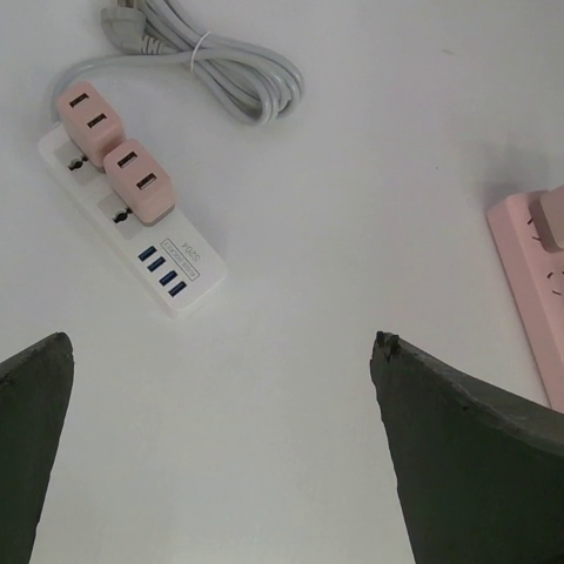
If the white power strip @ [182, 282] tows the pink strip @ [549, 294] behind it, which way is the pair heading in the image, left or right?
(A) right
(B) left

(B) left

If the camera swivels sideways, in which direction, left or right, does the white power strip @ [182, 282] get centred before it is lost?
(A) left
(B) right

(A) left

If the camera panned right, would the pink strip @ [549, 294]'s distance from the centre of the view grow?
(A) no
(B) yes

(A) no

